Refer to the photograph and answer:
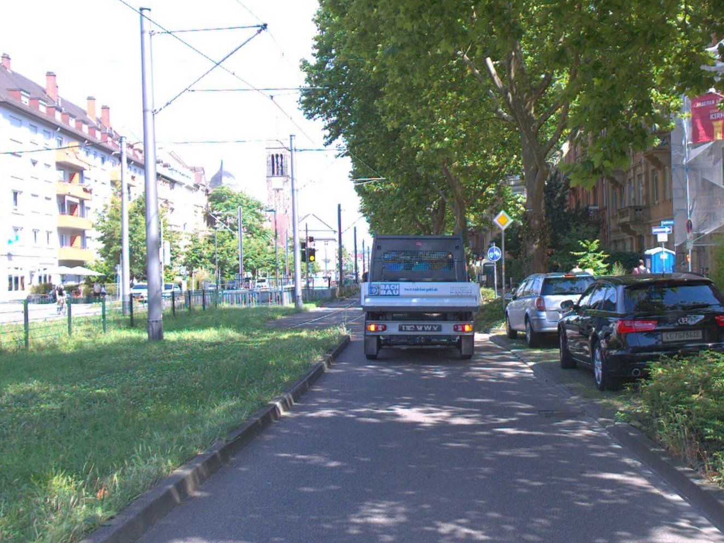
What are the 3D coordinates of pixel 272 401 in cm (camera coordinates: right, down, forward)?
(-105, 145, 1053)

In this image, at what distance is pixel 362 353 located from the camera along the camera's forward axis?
1805cm

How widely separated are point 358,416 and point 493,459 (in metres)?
2.92

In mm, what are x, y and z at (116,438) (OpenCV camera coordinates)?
(-2307, 1496, 8511)

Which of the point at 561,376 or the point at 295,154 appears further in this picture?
the point at 295,154

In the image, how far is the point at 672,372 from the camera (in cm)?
756

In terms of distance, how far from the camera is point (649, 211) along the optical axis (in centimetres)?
5350

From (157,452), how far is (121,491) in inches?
28.6

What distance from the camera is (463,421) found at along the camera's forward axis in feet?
31.5

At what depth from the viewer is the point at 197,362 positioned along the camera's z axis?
15.9 meters

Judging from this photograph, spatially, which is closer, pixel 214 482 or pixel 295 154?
pixel 214 482

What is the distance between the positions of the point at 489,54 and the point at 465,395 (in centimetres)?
433

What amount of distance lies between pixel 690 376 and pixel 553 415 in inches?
102

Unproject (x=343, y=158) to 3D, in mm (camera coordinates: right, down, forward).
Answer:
(-1014, -6144, 50833)

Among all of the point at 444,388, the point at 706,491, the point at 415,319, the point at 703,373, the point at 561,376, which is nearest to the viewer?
the point at 706,491

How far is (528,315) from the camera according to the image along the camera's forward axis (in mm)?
19180

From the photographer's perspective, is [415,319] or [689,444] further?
[415,319]

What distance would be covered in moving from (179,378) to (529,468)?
25.2 ft

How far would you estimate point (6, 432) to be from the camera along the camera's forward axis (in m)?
9.16

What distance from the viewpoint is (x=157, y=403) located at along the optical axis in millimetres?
10753

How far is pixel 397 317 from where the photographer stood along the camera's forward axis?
17602mm

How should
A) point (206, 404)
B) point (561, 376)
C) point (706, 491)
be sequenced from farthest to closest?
1. point (561, 376)
2. point (206, 404)
3. point (706, 491)

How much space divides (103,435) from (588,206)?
6136 cm
